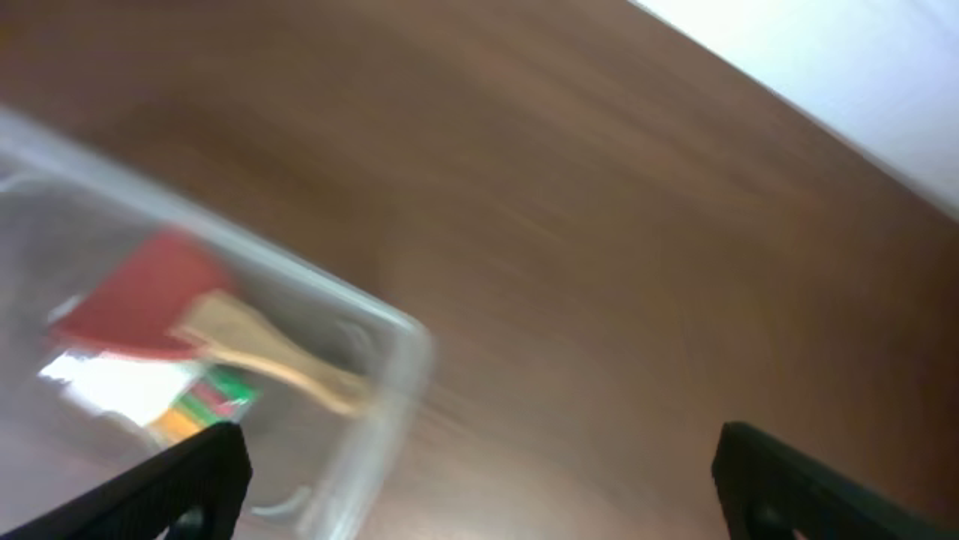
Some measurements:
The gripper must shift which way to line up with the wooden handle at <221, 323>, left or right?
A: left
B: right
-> A: left
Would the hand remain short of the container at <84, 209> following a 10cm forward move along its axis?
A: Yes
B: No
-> A: Yes
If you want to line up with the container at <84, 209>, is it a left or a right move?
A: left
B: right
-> A: left
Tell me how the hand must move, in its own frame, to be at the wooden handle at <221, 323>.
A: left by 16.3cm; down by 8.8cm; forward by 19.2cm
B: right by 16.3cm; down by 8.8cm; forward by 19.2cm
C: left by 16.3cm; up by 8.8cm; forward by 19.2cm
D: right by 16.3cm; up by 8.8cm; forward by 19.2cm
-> A: left by 16.3cm; down by 8.8cm; forward by 19.2cm
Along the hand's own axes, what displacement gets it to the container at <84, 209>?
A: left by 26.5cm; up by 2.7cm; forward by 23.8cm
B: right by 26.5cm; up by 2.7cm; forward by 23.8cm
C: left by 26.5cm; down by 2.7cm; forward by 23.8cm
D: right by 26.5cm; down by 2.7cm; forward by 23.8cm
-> C: left by 26.5cm; down by 2.7cm; forward by 23.8cm
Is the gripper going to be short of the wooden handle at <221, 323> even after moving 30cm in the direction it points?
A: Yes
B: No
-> B: No
